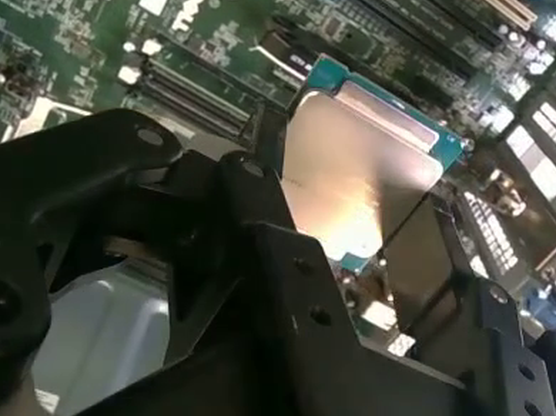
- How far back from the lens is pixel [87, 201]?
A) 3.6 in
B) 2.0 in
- A
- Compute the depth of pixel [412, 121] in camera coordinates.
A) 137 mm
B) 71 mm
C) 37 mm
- A
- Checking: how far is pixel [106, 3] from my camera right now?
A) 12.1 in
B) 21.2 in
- A
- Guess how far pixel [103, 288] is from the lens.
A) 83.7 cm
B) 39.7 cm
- B
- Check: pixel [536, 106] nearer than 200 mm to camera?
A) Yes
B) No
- B
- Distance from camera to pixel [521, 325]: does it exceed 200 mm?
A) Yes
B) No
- B
